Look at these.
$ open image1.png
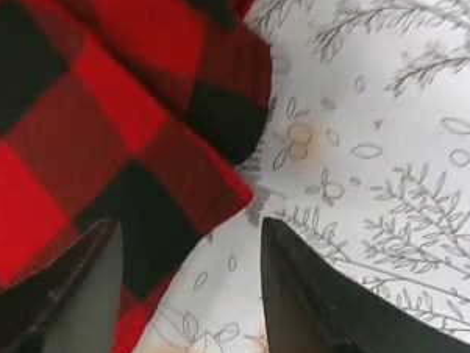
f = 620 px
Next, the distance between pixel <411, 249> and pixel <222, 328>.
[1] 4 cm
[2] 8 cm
[2] 8 cm
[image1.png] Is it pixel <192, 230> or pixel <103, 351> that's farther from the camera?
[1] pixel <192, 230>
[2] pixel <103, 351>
[1] pixel <192, 230>
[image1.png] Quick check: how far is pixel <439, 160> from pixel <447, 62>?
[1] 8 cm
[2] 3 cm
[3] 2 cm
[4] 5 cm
[2] 3 cm
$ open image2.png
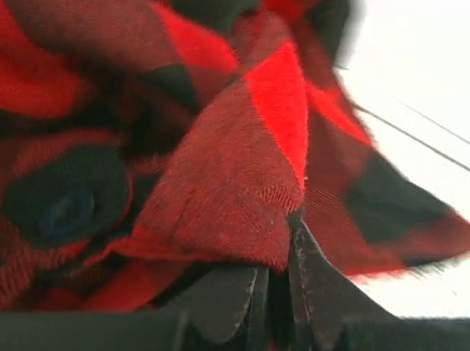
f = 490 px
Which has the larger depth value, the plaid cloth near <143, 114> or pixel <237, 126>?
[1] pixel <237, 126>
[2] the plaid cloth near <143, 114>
[2] the plaid cloth near <143, 114>
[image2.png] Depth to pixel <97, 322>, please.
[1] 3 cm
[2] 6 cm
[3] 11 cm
[1] 3 cm
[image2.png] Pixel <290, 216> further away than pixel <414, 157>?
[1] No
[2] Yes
[1] No
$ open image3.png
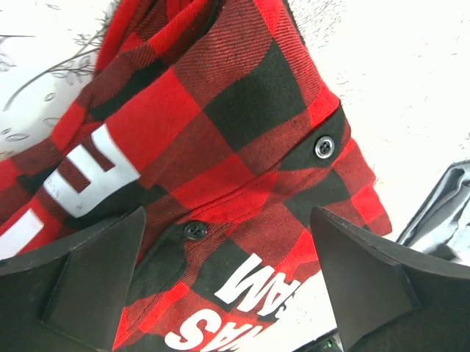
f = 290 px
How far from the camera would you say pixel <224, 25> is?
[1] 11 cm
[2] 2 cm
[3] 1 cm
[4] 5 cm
[1] 11 cm
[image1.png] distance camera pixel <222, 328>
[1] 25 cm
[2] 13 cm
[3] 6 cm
[1] 25 cm
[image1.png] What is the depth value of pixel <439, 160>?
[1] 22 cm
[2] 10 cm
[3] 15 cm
[1] 22 cm
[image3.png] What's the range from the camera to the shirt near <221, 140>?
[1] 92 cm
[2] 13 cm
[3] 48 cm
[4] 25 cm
[2] 13 cm
